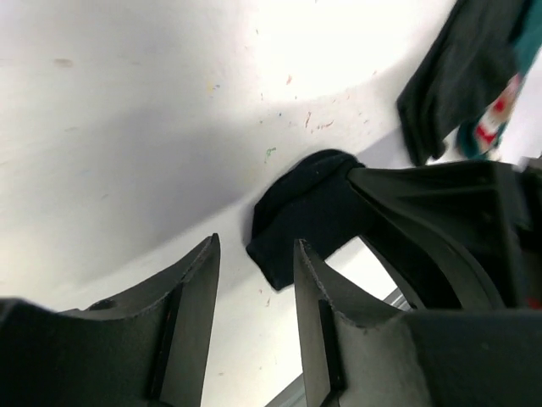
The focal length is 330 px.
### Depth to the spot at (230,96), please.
Maybe 15.8 centimetres.

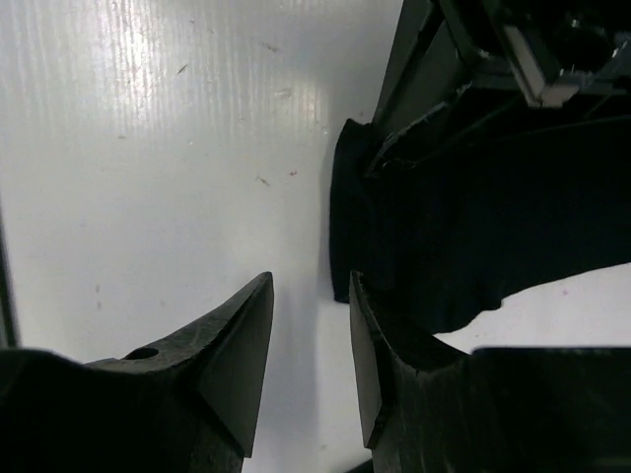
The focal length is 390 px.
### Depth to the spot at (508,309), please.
Maybe 21.9 centimetres.

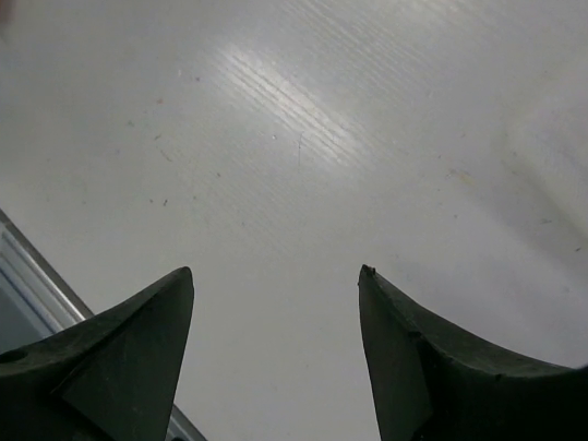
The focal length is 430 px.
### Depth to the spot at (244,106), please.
Maybe 28.3 centimetres.

